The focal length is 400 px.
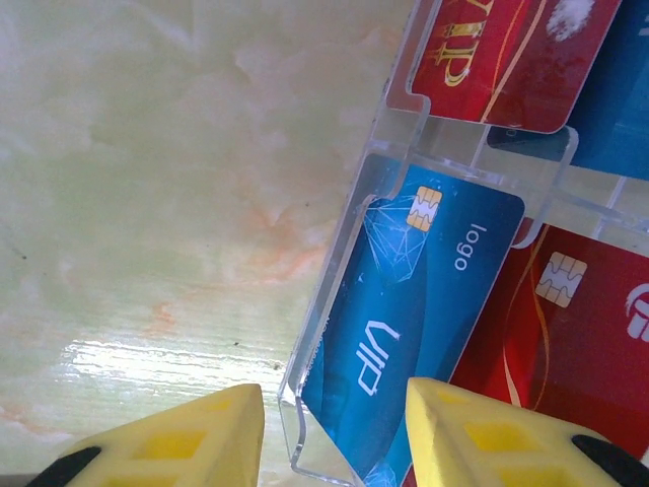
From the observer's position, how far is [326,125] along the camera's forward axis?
0.407ft

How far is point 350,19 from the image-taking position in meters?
0.12

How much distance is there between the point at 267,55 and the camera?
0.12 meters

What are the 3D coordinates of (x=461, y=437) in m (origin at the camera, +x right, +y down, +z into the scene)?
(0.022, 0.032, 0.064)

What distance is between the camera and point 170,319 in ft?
0.45

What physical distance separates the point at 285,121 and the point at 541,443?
0.341 feet

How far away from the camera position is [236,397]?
0.08 metres

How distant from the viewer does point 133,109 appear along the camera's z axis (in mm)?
118

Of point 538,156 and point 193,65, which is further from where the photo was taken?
point 193,65

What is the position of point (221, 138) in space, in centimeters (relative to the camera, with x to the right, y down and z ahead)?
(-3.3, -3.3, 12.3)

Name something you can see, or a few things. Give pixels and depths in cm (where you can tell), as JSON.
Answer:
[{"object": "blue VIP card", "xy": [406, 334], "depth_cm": 10.4}, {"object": "clear rack", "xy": [340, 245]}]

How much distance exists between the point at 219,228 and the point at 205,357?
0.156 ft

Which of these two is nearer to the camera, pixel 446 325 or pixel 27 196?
pixel 446 325

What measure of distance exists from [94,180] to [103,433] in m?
0.08

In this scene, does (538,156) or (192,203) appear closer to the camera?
(538,156)

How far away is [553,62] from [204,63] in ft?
0.30

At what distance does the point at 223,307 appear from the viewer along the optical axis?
136 mm

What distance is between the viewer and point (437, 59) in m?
0.11
